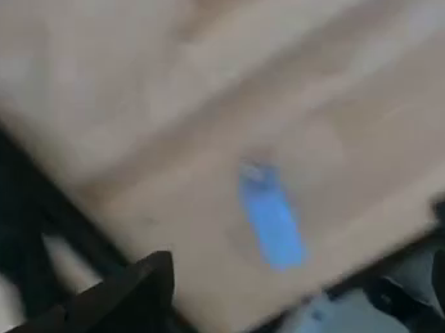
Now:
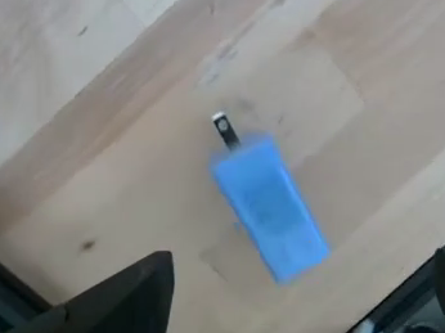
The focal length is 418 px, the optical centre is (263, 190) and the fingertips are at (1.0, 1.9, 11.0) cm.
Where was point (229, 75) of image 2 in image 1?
[261, 132]
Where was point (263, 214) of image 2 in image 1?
[267, 228]
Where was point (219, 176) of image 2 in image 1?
[242, 198]
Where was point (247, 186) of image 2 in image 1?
[258, 210]
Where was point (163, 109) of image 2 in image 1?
[215, 148]
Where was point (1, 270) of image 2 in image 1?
[97, 229]
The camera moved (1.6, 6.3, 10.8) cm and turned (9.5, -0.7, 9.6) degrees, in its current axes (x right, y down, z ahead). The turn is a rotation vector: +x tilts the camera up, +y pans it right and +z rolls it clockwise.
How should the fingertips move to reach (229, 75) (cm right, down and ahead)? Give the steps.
Same point in image 1: (261, 132)
Lens distortion: small
Without the rotation = (261, 132) rotated by (-9.5, 0.7, -9.6) degrees = (262, 202)
Parallax in y = 202 - 75 = 127 px
Pixels from centre = 202 - 190 = 12 px
Depth = (focal length * move down - pixels from centre * move ahead) / parallax = (418 * 6.3 - 12 * 10.8) / 127 = (2633.4 - 129.6) / 127 = 2503.8 / 127 = 19.7 cm
Right of the camera = (x - centre x) * depth / focal length = (229 - 263) * 19.7 / 418 = -1.6 cm
Down from the camera = (y - centre y) * depth / focal length = (75 - 190) * 19.7 / 418 = -5.4 cm
From the fingertips = (right, down, depth) - fingertips = (-1.6, -5.4, 19.7) - (1.0, 1.9, 11.0) = (-2.6, -7.3, 8.7) cm
Between the fingers? no
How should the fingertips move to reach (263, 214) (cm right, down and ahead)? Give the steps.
Same point in image 1: (267, 228)
Lens distortion: small
Without the rotation = (267, 228) rotated by (-9.5, 0.7, -9.6) degrees = (285, 298)
Parallax in y = 298 - 214 = 84 px
Pixels from centre = 298 - 190 = 108 px
Depth = (focal length * move down - pixels from centre * move ahead) / parallax = (418 * 6.3 - 108 * 10.8) / 84 = (2633.4 - 1166.4) / 84 = 1467 / 84 = 17.5 cm
Right of the camera = (x - centre x) * depth / focal length = (263 - 263) * 17.5 / 418 = 0.0 cm
Down from the camera = (y - centre y) * depth / focal length = (214 - 190) * 17.5 / 418 = 1.0 cm
From the fingertips = (right, down, depth) - fingertips = (0.0, 1.0, 17.5) - (1.0, 1.9, 11.0) = (-1.0, -0.9, 6.5) cm
Between the fingers? no
